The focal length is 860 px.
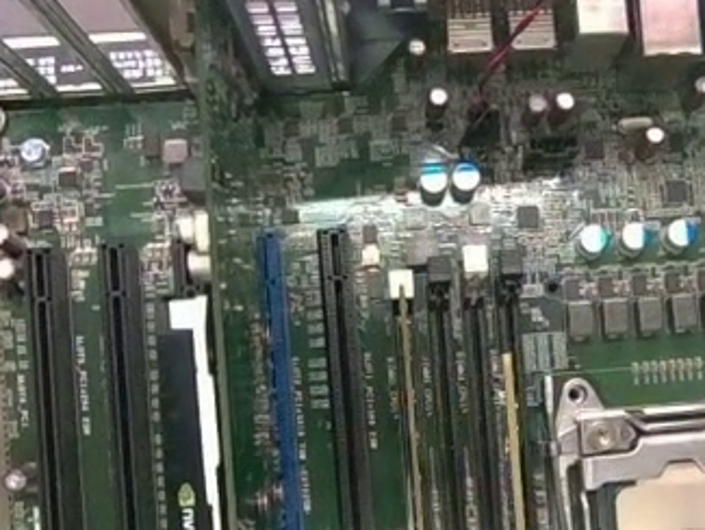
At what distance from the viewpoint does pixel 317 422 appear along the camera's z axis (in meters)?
0.25

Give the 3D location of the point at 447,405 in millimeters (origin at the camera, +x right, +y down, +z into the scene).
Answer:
(28, 41, 247)

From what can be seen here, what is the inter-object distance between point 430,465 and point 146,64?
135mm

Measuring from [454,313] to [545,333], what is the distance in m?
0.03

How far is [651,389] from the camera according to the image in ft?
0.80

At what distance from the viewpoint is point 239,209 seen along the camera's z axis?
214mm

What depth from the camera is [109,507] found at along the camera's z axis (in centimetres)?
25.0

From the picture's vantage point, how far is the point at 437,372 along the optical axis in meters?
0.25

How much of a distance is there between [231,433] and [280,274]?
8.1 cm

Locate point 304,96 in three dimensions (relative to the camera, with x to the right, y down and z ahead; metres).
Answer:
(-0.013, -0.049, 0.268)

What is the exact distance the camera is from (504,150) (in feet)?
0.85

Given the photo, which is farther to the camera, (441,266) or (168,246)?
(168,246)

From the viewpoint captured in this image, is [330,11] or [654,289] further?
[654,289]

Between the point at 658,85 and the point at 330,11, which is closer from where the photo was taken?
the point at 330,11

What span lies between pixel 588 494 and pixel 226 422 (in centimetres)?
11.5

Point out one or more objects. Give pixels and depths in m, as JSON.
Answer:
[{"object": "graphics card", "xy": [191, 507], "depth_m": 0.181}]

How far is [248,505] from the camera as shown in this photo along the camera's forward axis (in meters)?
0.19

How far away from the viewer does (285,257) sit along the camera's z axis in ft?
0.85
